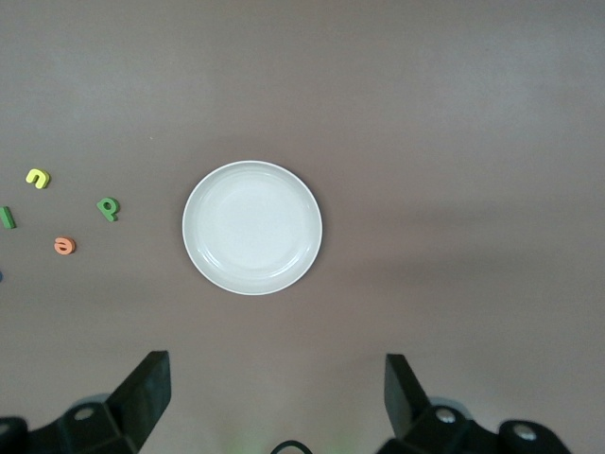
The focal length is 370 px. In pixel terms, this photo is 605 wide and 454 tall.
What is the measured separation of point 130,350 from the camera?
1.935 feet

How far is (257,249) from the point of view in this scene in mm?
550

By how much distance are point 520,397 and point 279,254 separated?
49.9cm

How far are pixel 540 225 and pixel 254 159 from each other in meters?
0.449

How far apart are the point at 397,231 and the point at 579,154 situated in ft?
0.962

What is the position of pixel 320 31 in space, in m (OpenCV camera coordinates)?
(0.021, -0.263, 0.486)

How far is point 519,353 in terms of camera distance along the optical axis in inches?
24.27

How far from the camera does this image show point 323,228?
551 millimetres

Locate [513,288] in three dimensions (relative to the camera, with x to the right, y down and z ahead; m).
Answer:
(0.338, 0.096, 0.587)

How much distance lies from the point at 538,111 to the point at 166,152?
53.6cm

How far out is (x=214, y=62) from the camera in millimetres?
489

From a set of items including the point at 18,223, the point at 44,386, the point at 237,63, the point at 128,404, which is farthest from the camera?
the point at 44,386

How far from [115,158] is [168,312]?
9.67 inches

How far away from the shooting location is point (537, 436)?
9.2 cm

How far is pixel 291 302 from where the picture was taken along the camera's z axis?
57.9 centimetres

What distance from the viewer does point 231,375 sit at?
608 mm

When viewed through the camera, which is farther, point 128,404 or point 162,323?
point 162,323

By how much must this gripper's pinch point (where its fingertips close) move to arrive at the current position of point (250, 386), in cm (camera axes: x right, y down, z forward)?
(-8.0, 20.7, 45.1)

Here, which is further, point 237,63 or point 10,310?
point 10,310

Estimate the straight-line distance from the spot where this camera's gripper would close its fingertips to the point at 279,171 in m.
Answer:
0.376

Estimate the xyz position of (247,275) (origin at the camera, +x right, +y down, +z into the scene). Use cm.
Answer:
(-8.8, 7.2, 55.6)

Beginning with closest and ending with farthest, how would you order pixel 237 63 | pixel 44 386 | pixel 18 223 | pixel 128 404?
pixel 128 404 < pixel 237 63 < pixel 18 223 < pixel 44 386

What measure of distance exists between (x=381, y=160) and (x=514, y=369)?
433 millimetres

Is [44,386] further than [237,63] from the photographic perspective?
Yes

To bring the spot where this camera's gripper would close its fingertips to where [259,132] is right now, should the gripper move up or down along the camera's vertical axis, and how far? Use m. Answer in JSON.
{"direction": "up", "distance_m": 0.194}

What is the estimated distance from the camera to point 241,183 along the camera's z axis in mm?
524

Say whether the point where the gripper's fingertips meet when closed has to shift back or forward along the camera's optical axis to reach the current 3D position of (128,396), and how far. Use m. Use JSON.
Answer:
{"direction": "back", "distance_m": 0.049}
